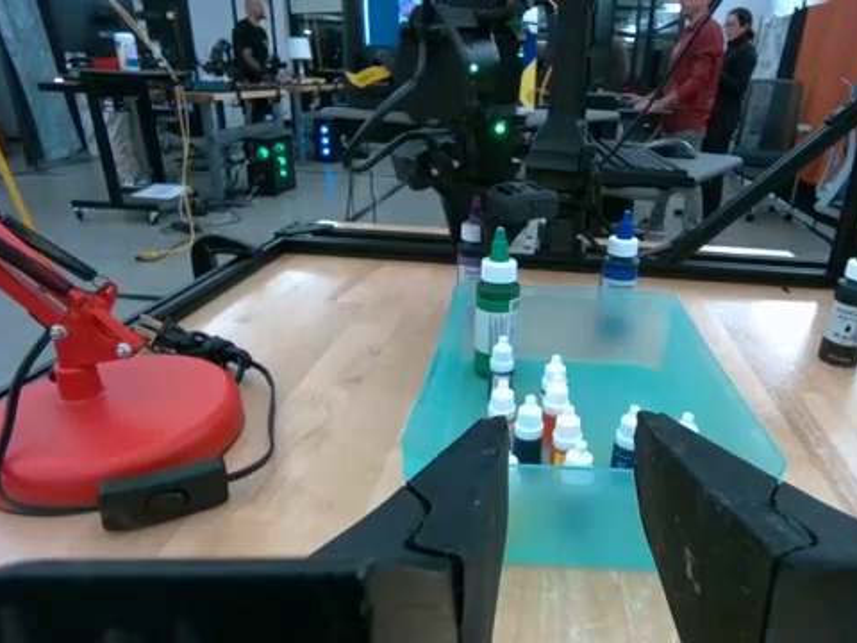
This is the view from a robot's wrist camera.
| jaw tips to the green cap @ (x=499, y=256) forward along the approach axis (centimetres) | 33.6 |
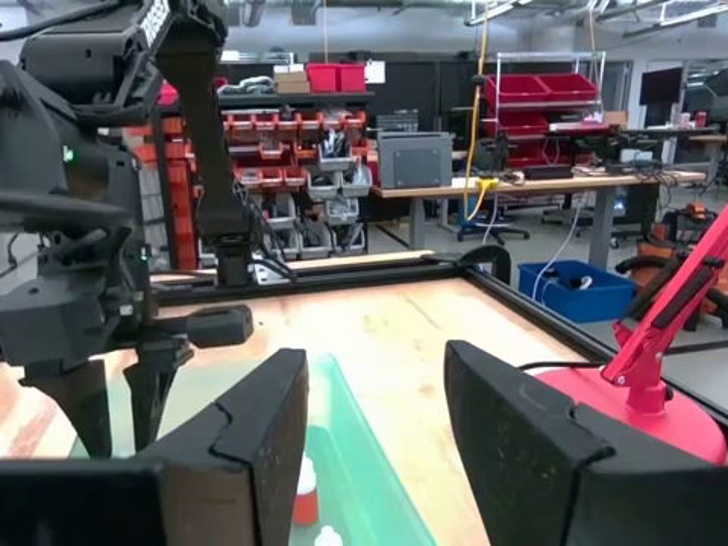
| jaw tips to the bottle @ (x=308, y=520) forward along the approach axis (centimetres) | 14.5 |
